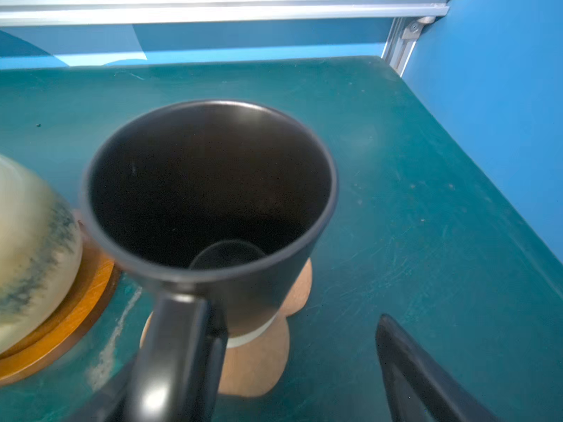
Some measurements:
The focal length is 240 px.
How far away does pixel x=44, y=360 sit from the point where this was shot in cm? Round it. 14
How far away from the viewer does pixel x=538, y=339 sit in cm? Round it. 17
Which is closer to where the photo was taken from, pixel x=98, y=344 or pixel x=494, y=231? pixel x=98, y=344
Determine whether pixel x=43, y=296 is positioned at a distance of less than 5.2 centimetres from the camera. nope
